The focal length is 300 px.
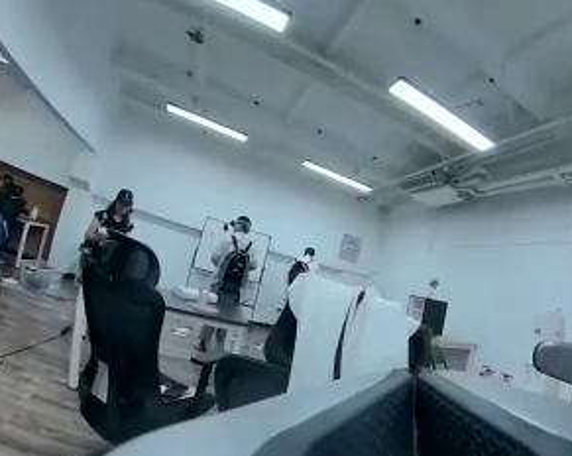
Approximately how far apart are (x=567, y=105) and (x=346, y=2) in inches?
109.85

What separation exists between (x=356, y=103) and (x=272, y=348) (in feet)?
12.874

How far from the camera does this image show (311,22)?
9.687 feet

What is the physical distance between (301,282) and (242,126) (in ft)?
16.217

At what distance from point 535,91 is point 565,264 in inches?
82.73

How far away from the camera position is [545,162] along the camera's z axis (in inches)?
100.70

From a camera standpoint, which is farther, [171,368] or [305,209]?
[305,209]

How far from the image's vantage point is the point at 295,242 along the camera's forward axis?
5782mm

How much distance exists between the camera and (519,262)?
2.890m

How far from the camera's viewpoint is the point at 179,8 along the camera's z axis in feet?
10.613

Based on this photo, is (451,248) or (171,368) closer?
(171,368)

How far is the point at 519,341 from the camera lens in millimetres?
2574

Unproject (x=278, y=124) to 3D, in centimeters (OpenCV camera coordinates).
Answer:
(-19.1, -173.3, 506.3)

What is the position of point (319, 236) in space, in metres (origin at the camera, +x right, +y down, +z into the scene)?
(0.632, 0.174, 5.848)

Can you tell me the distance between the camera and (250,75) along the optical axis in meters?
4.182

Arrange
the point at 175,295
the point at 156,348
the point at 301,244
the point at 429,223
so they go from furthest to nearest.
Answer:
the point at 301,244 > the point at 429,223 > the point at 175,295 > the point at 156,348

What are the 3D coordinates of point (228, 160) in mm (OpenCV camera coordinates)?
(-1063, -1215, 5639)

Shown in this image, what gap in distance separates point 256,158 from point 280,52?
8.234 feet

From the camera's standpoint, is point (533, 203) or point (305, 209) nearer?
point (533, 203)

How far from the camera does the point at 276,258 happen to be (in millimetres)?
5782

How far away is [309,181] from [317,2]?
3.524 meters

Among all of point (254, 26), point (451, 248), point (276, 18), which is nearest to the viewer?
point (276, 18)

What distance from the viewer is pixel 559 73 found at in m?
1.994
